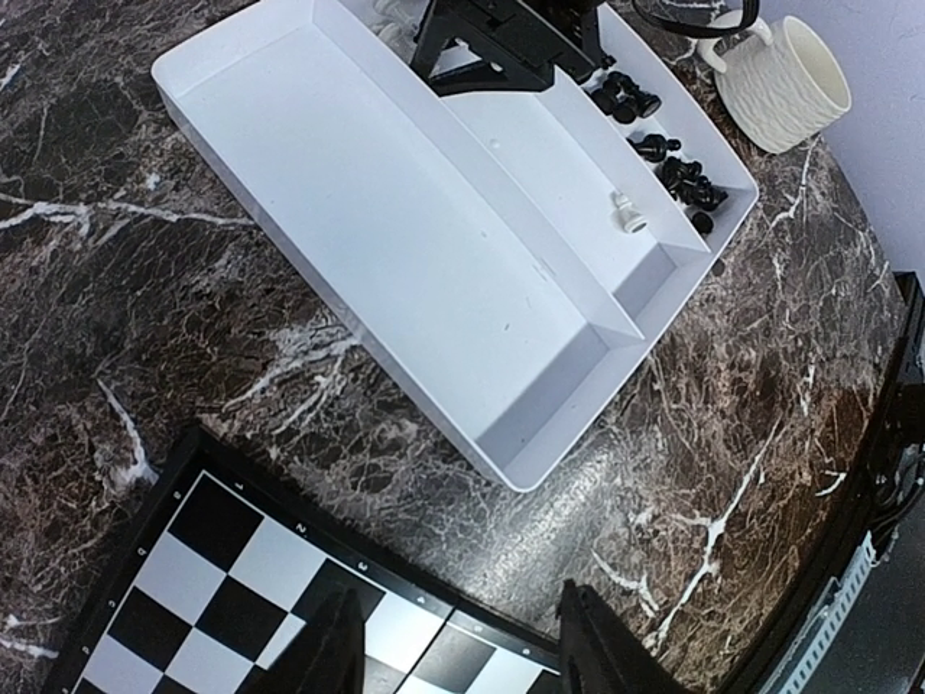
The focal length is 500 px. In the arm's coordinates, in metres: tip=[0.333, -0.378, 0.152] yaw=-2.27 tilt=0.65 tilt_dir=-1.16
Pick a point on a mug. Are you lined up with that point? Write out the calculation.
Mug: at (782, 86)
Where the gripper would land if it went straight down: (366, 511)
Error right in the picture: about 0.289 m
Error up in the picture: about 0.276 m
Picture right, in the arm's axes = (cos(yaw), sin(yaw)) = (cos(-2.27), sin(-2.27)) = (-0.644, -0.765)
Picture up, in the arm's axes = (-sin(yaw), cos(yaw)) = (0.765, -0.644)
Move = error right * picture right + error up * picture up = 0.289 * (-0.644, -0.765) + 0.276 * (0.765, -0.644) = (0.025, -0.399) m
Target = tip + move = (0.333, -0.378) + (0.025, -0.399) = (0.358, -0.777) m
Distance to move = sqrt(0.025^2 + (-0.399)^2) = 0.400 m
Lined up (within 0.02 m)? 0.400 >= 0.02, so no
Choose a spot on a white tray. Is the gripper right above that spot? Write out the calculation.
White tray: at (448, 223)
Where the gripper would land if it went straight down: (366, 511)
Error right in the picture: about 0.040 m
Error up in the picture: about 0.141 m
Picture right, in the arm's axes = (cos(yaw), sin(yaw)) = (cos(-2.27), sin(-2.27)) = (-0.644, -0.765)
Picture up, in the arm's axes = (-sin(yaw), cos(yaw)) = (0.765, -0.644)
Move = error right * picture right + error up * picture up = 0.040 * (-0.644, -0.765) + 0.141 * (0.765, -0.644) = (0.082, -0.121) m
Target = tip + move = (0.333, -0.378) + (0.082, -0.121) = (0.415, -0.499) m
Distance to move = sqrt(0.082^2 + (-0.121)^2) = 0.146 m
Lined up (within 0.02 m)? 0.146 >= 0.02, so no
